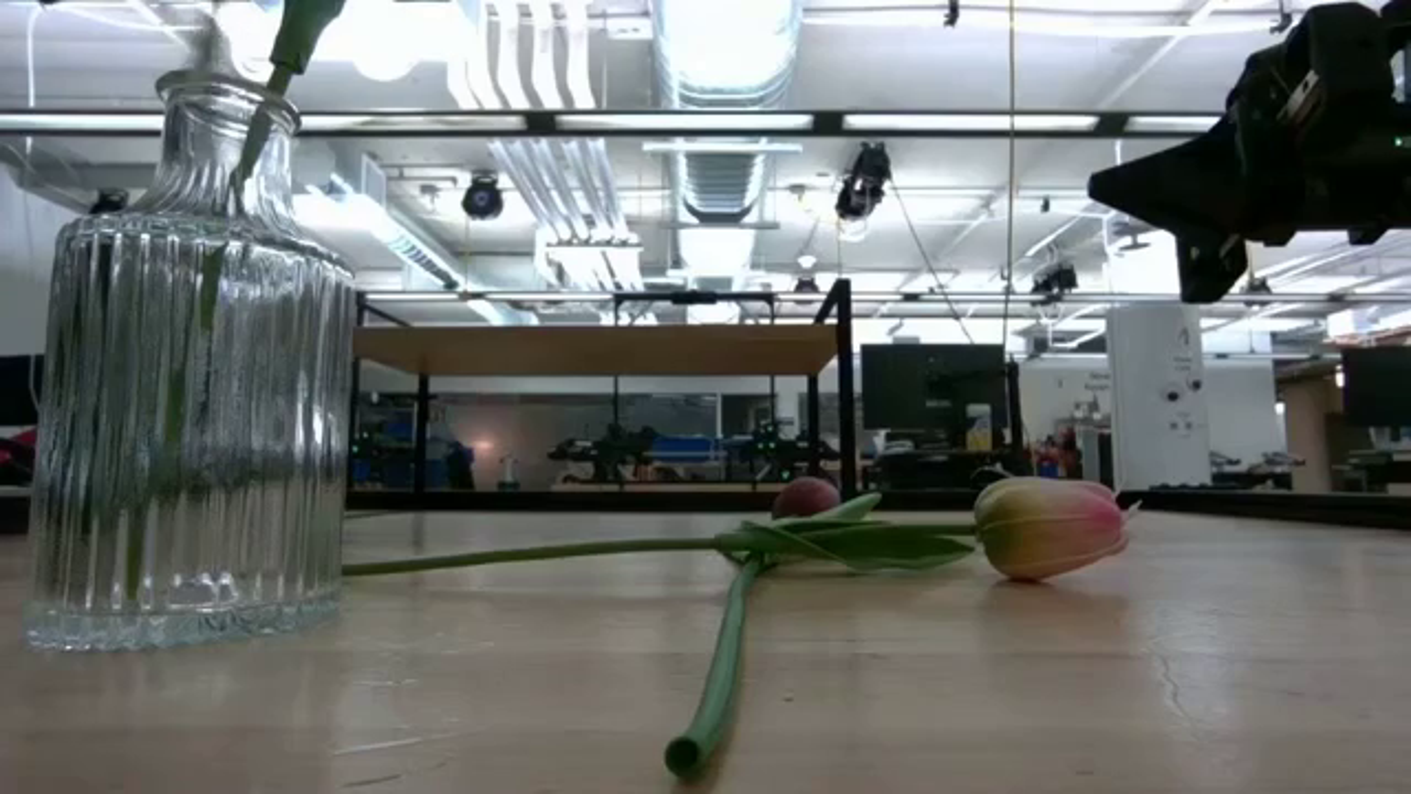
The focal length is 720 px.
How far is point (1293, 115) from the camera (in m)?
0.35
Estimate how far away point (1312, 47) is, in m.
0.33
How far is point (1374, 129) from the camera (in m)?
0.37
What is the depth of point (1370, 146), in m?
0.36
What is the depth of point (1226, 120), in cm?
39.2
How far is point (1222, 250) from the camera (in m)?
0.45
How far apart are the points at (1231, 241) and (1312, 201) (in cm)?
6.2
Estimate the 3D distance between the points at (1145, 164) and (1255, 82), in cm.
8.8
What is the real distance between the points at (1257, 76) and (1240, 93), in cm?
1.9
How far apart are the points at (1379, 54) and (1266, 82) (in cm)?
10.6
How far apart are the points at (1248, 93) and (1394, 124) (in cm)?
7.8
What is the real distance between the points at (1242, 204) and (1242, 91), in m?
0.10
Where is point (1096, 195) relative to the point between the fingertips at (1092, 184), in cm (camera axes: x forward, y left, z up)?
-0.2, -0.2, -0.7
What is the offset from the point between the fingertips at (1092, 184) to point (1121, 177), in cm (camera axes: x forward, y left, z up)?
-1.1, -1.0, 0.0
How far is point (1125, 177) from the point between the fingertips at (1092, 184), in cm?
1.8
